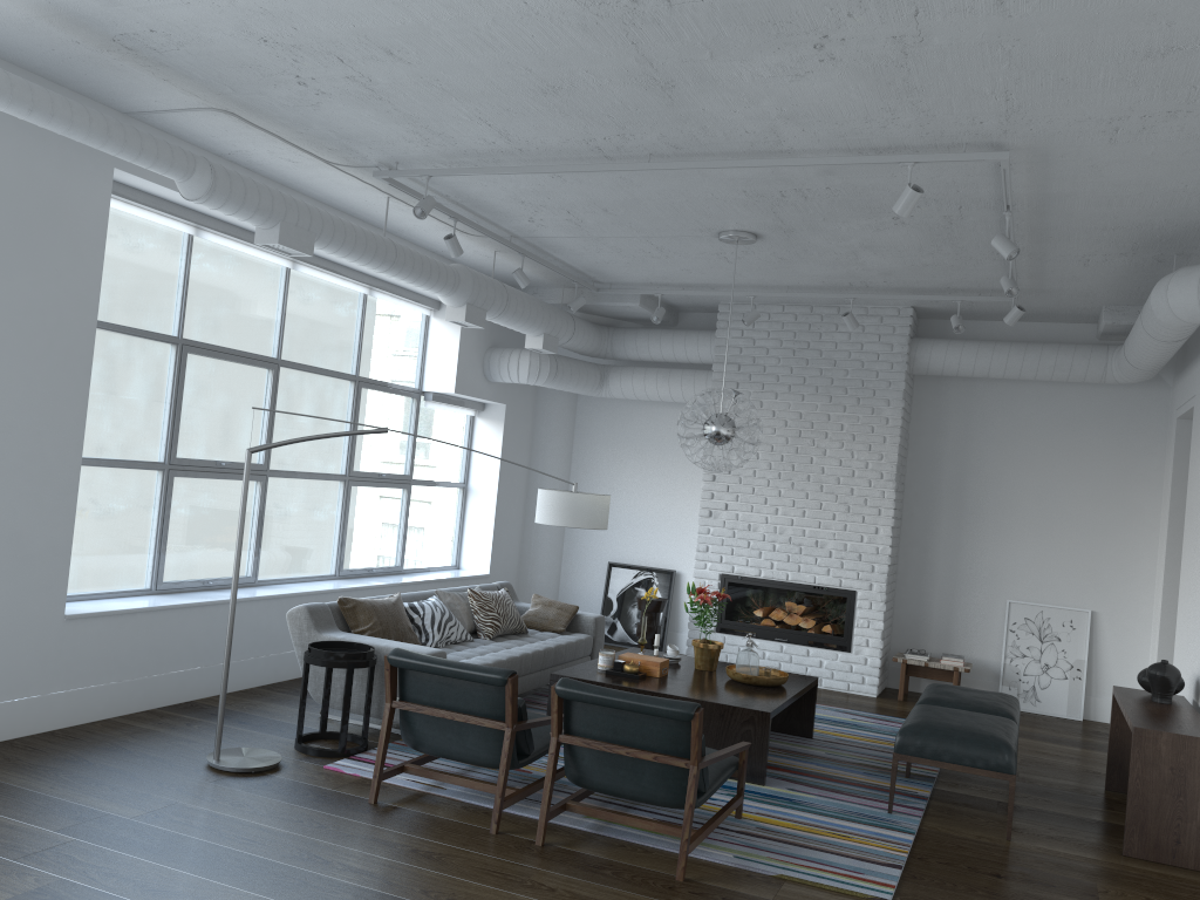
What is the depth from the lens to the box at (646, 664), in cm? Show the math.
Edges: (618, 658), (669, 667)
Real size across the view ≈ 31.5 cm
Size in the image = √((669 − 618)² + (667 − 658)²) = 52 px
Focal length ≈ 1040 px
Distance = focal length × real size / size in the image = 1040 × 31.5 / 52 = 630.0 cm
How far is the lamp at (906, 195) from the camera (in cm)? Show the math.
Edges: (913, 165), (894, 212)
Real size across the view ≈ 23.6 cm
Size in the image = √((913 − 894)² + (212 − 165)²) = 51 px
Distance = focal length × real size / size in the image = 1040 × 23.6 / 51 = 481.3 cm
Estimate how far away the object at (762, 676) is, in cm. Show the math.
Edges: (725, 672), (788, 677)
Real size across the view ≈ 38.8 cm
Size in the image = √((788 − 725)² + (677 − 672)²) = 63 px
Distance = focal length × real size / size in the image = 1040 × 38.8 / 63 = 640.5 cm
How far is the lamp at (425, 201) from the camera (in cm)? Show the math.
Edges: (431, 177), (414, 215)
Real size across the view ≈ 23.1 cm
Size in the image = √((431 − 414)² + (215 − 177)²) = 42 px
Distance = focal length × real size / size in the image = 1040 × 23.1 / 42 = 572.0 cm
